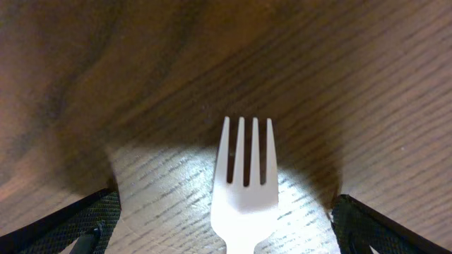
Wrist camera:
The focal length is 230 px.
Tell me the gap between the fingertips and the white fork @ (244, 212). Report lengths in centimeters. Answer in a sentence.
From the end effector fingertips to the white fork @ (244, 212) it is 1.1 centimeters.
